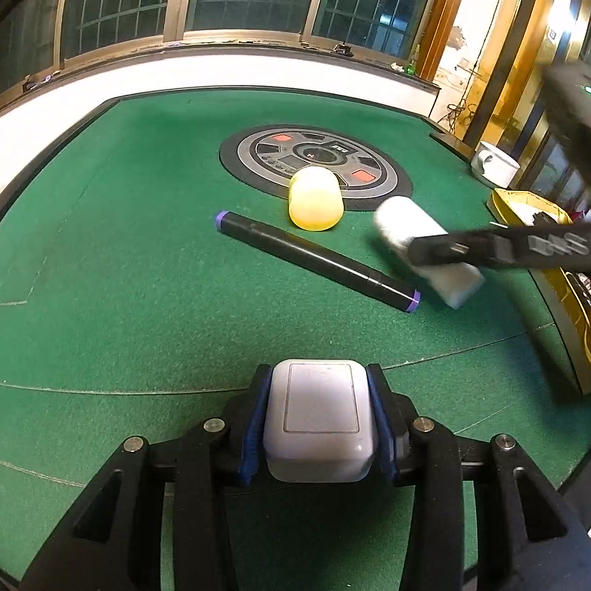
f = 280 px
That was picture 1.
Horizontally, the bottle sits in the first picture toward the right.
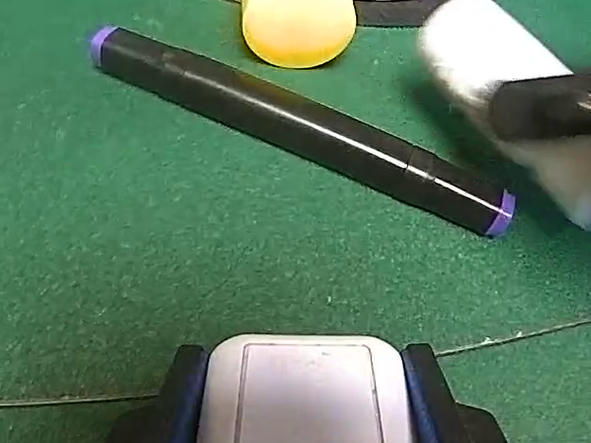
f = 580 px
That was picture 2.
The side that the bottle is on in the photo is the right.
